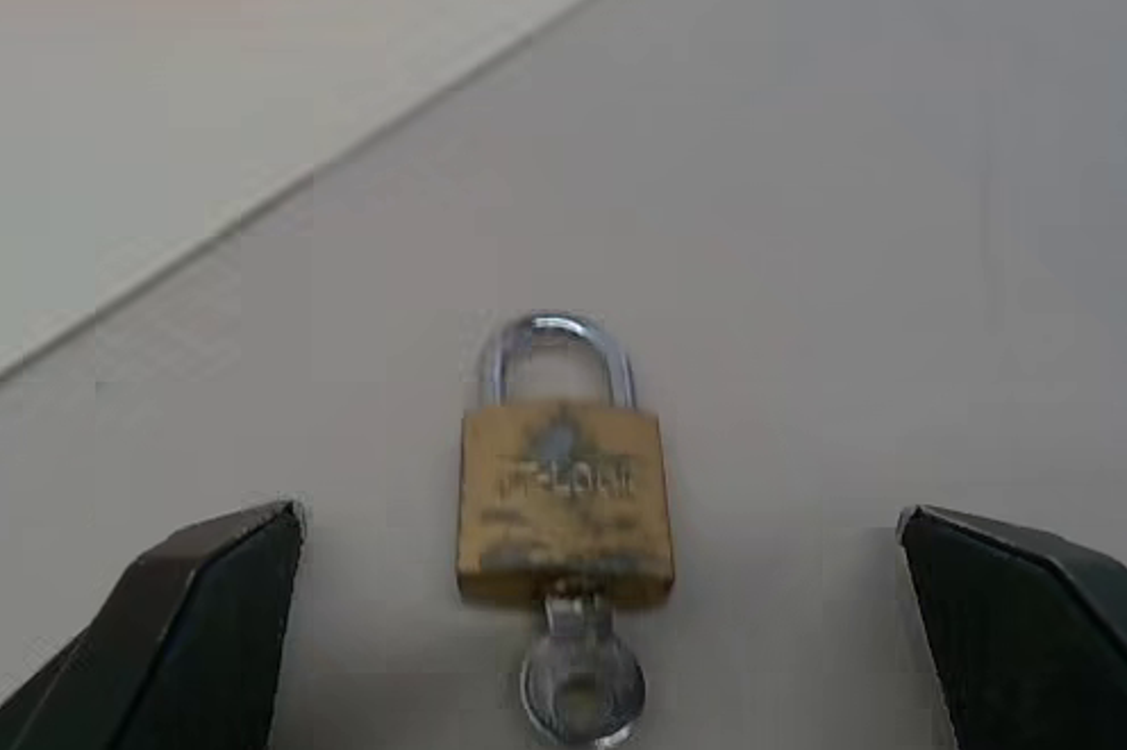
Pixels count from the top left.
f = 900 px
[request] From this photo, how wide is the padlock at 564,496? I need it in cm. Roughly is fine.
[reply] Approx. 2 centimetres.
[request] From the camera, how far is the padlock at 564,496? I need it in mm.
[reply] Approx. 96 millimetres.
